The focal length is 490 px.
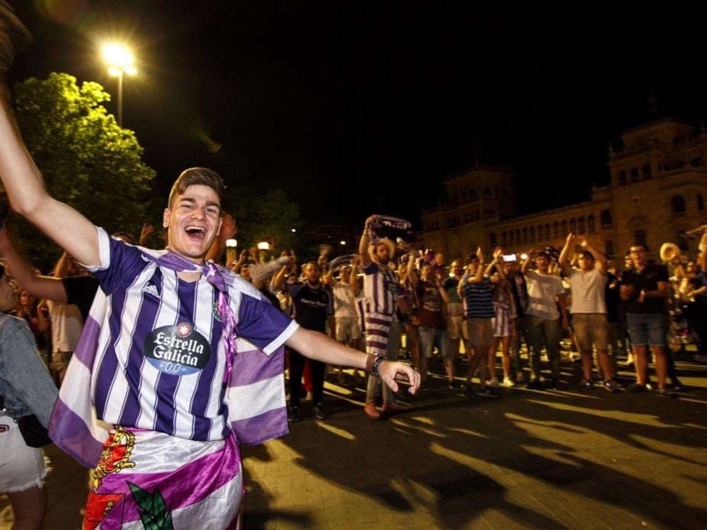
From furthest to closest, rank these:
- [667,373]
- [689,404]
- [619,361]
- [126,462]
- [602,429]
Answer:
[619,361]
[667,373]
[689,404]
[602,429]
[126,462]

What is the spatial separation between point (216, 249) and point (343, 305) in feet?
26.5

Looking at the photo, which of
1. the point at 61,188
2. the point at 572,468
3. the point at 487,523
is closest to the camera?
the point at 487,523

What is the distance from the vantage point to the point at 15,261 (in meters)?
2.50

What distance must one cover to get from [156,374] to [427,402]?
285 inches

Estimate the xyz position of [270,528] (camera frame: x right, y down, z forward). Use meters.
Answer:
(-0.69, 2.18, 4.01)

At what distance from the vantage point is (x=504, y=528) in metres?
3.92

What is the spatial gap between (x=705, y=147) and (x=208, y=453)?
222ft

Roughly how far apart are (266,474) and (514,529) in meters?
2.63

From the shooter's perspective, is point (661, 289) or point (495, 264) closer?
point (661, 289)

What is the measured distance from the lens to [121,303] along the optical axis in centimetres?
198

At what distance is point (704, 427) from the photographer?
6450 millimetres

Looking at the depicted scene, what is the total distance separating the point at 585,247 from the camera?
9.35 m

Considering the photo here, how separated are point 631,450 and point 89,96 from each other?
24.1 metres

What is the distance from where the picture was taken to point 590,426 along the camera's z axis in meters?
6.68

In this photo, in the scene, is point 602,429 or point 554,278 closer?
point 602,429

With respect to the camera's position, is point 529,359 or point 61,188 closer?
point 529,359

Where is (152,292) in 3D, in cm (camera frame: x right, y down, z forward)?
(-84, 12, 200)

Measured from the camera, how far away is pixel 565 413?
24.3 feet

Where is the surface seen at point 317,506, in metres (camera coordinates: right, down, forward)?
(-0.33, 2.18, 4.42)

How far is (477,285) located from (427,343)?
1.59m

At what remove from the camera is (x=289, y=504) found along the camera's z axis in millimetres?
4483

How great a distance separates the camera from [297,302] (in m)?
8.36
